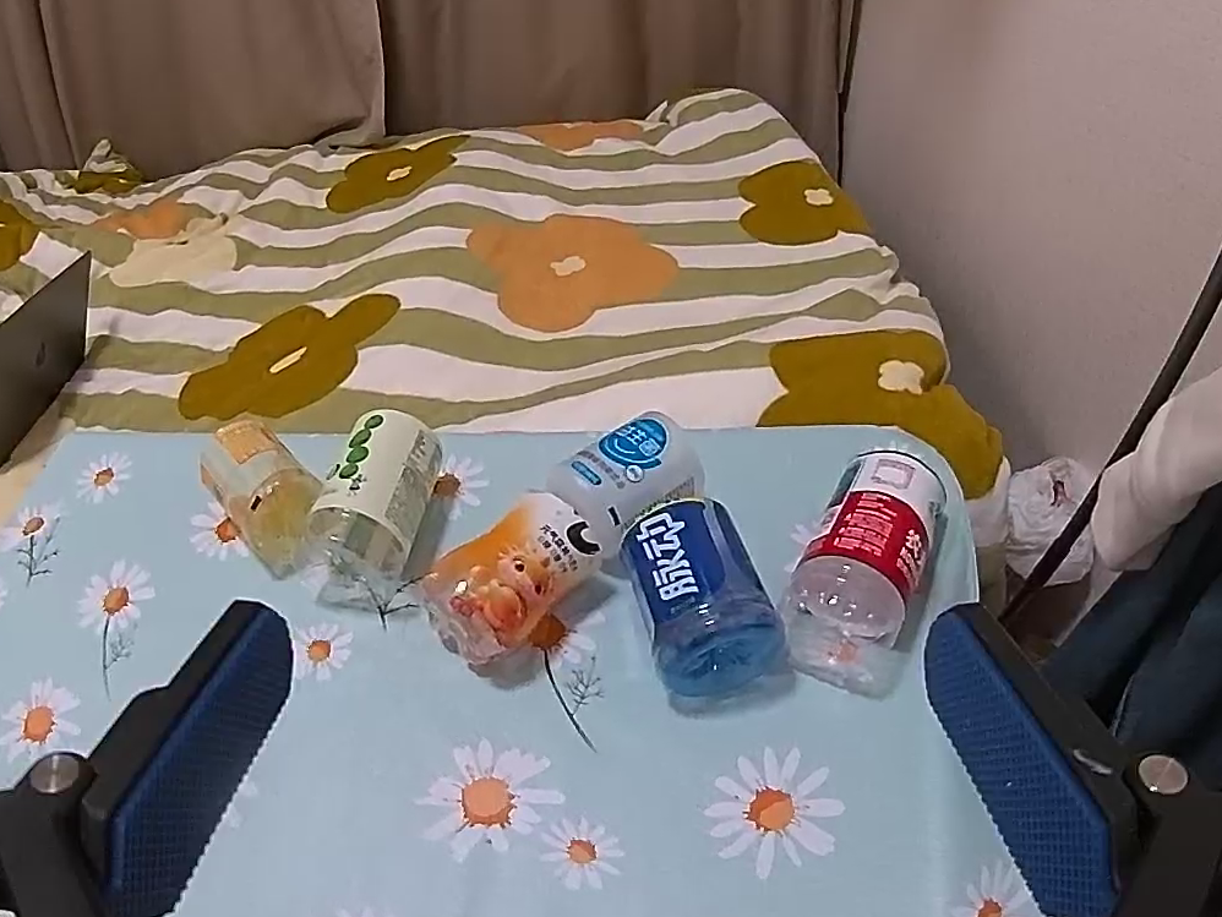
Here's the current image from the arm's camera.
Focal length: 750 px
Which direction, right or left, would you tug the green-dotted cup @ x=376, y=513 to get it nearer the middle of the image? Answer: right
Swinging the camera to the right, is the yellow-orange labelled cup @ x=256, y=497 lost from view later or earlier than the middle of the current shot? Answer: earlier
If a tool must reach the blue cup @ x=700, y=605 from the side not facing the yellow-orange labelled cup @ x=256, y=497, is that left or right, from the camera's view? Answer: right
